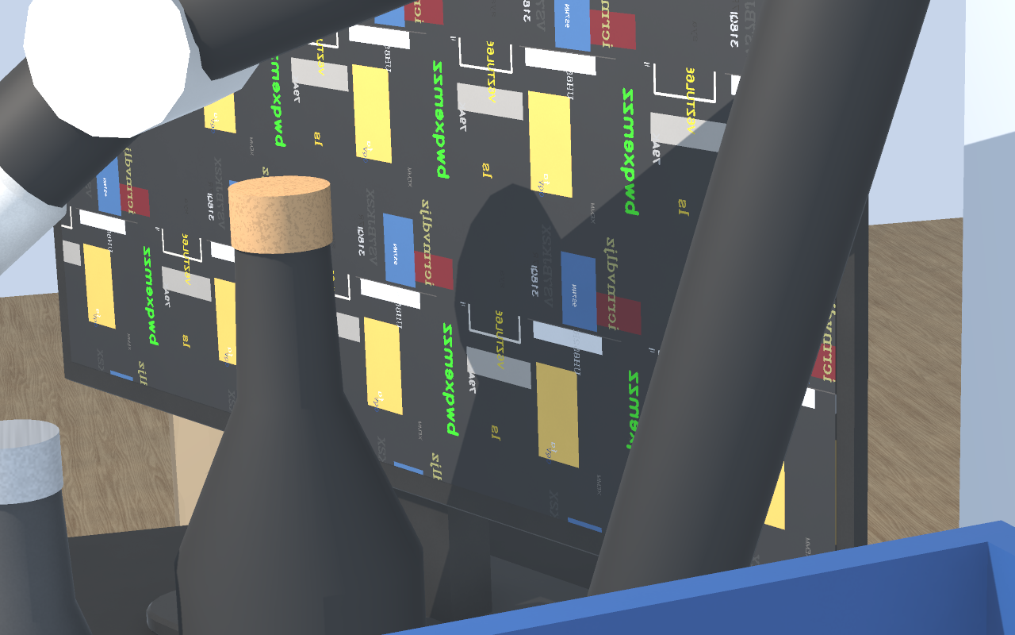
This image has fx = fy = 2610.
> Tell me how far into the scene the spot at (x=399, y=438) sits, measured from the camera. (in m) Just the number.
1.21
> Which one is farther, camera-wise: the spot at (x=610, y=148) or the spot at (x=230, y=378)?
spot at (x=230, y=378)
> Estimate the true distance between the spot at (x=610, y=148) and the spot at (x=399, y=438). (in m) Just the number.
0.21
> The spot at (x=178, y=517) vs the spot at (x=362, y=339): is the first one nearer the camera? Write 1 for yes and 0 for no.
0
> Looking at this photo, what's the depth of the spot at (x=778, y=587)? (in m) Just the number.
0.67
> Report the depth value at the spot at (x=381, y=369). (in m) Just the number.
1.21
